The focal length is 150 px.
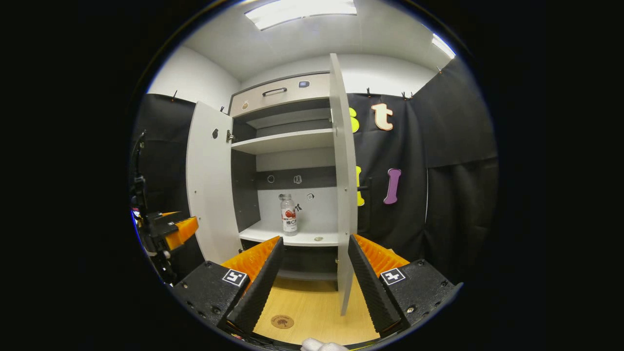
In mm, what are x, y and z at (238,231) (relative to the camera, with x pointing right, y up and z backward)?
(-371, -253, -637)

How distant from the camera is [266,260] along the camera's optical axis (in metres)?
0.100

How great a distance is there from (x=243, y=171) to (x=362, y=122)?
955 mm

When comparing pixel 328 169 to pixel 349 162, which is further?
pixel 328 169

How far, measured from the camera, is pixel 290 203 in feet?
2.230

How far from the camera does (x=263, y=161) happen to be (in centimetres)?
89.9

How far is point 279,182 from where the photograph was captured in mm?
895

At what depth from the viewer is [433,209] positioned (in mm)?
887

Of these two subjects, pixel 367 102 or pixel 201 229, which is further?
pixel 367 102

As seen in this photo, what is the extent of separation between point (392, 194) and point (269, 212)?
3.035 feet

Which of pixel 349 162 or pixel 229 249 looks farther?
pixel 229 249

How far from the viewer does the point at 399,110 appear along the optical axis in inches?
37.18

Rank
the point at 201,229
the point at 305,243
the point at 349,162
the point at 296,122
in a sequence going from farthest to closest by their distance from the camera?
the point at 296,122 → the point at 305,243 → the point at 201,229 → the point at 349,162

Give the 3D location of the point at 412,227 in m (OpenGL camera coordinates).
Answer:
(0.891, -0.410, -1.022)

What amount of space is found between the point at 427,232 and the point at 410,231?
0.189 metres

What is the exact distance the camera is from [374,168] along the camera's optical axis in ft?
3.412

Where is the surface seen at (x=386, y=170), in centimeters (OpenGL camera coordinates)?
(57.4, 14.3, -102.8)

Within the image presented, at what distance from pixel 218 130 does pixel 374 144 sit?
1.037m

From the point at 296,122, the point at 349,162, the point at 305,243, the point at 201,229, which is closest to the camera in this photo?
the point at 349,162

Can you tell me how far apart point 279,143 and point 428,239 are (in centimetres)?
143.3

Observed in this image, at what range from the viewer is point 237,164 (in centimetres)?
69.5

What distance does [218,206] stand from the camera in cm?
52.3

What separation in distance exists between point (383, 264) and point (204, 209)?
0.580 m
